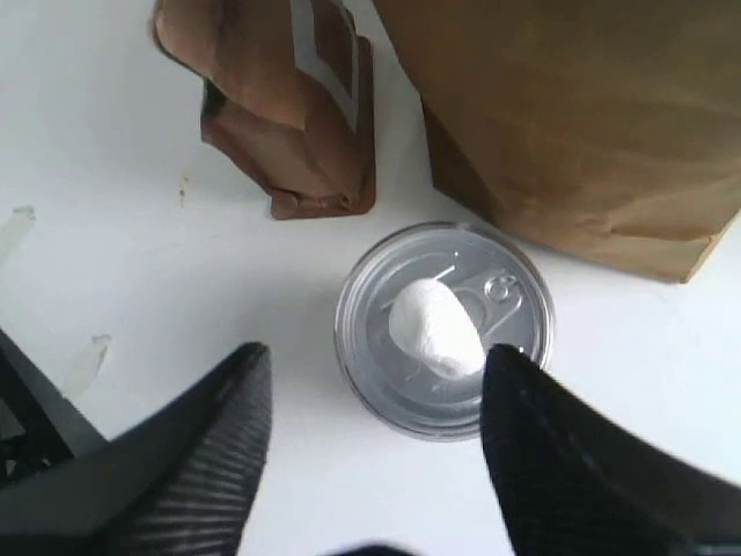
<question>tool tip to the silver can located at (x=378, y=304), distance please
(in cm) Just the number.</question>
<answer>8.5</answer>
